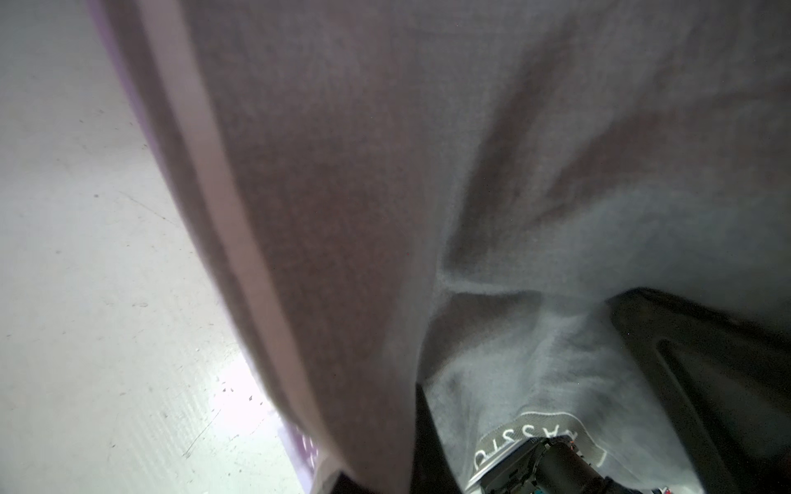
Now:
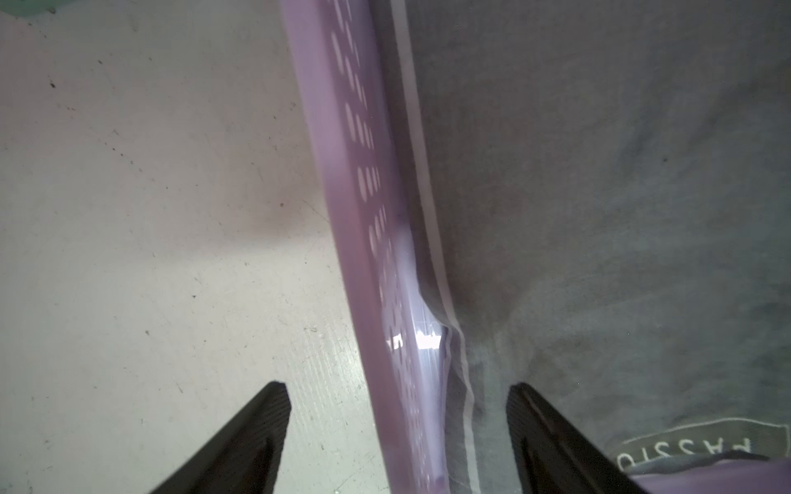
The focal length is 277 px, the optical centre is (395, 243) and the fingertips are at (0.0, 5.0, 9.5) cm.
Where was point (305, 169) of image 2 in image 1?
[119, 165]
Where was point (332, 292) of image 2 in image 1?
[162, 270]
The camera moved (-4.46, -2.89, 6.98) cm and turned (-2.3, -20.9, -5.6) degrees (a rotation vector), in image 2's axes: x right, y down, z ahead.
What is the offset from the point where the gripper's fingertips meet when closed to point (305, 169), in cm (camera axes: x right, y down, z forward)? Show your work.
Match in image 1: (119, 165)
Lens distortion: small, but non-square pixels can throw off triangulation
Depth ≈ 13.6 cm
Right of the camera ≈ -4.4 cm
Down from the camera ≈ -3.4 cm
From the fingertips = (right, down, depth) - fingertips = (-4.4, -3.4, 13.6) - (0.0, 5.0, 9.5) = (-4.4, -8.4, 4.1) cm
Would the fingertips close on that exact spot? no
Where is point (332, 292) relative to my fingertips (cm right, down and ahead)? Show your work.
Match in image 1: (162, 270)
Lens distortion: small
With the camera's turn undone = (162, 270) rotated by (2.3, 20.9, 5.6) degrees = (298, 241)
Disparity in y = 241 - 292 = -51 px
Pixels from centre = 241 - 243 = -2 px
Depth = (focal length * move down - pixels from centre * move ahead) / disparity = (277 * (-2.89) - (-2) * 6.98) / (-51) = (-800.53 - (-13.96)) / (-51) = -786.57 / (-51) = 15.4 cm
Right of the camera ≈ -3.5 cm
Down from the camera ≈ 2.5 cm
From the fingertips = (right, down, depth) - fingertips = (-3.5, 2.5, 15.4) - (0.0, 5.0, 9.5) = (-3.5, -2.5, 5.9) cm
Would the fingertips close on that exact spot? no
